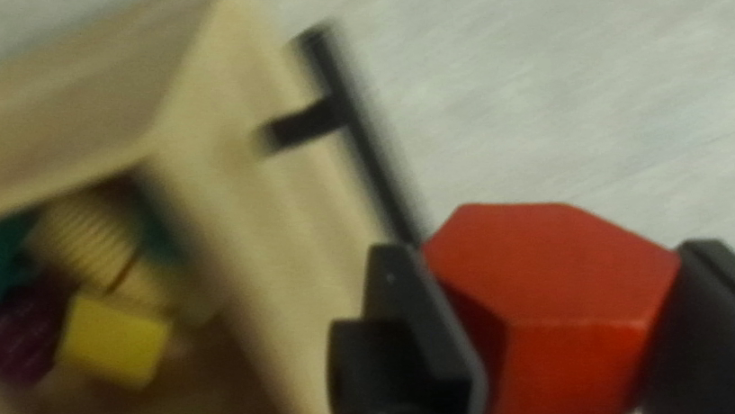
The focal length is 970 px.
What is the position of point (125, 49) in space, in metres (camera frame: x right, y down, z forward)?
(-0.072, -0.047, 0.288)

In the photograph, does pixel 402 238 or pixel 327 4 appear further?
pixel 327 4

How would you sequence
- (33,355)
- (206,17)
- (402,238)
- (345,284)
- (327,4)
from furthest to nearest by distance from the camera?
(33,355)
(327,4)
(345,284)
(402,238)
(206,17)

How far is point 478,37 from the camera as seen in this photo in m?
0.355

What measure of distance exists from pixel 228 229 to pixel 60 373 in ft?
0.767

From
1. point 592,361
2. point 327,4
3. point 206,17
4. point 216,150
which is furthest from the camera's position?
point 327,4

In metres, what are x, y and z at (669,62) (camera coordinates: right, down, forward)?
(0.100, -0.048, 0.357)

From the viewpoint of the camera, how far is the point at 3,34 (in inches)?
14.33

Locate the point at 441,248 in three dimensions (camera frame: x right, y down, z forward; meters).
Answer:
(0.012, 0.007, 0.167)

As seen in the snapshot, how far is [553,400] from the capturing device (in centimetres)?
15.5

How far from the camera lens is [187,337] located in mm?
409

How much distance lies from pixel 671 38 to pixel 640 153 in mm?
43

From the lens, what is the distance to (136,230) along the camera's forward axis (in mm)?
360

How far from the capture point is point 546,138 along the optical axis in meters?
0.373

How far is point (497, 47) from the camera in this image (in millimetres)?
356

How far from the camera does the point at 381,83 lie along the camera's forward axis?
36.5 centimetres

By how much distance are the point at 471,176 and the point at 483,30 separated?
0.189 feet

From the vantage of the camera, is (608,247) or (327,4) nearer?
(608,247)

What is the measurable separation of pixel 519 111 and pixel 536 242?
20.2 cm

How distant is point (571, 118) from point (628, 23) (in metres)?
0.037

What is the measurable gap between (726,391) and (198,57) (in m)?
0.166

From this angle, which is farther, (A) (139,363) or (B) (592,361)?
(A) (139,363)

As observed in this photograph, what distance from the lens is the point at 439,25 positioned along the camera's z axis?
353 millimetres
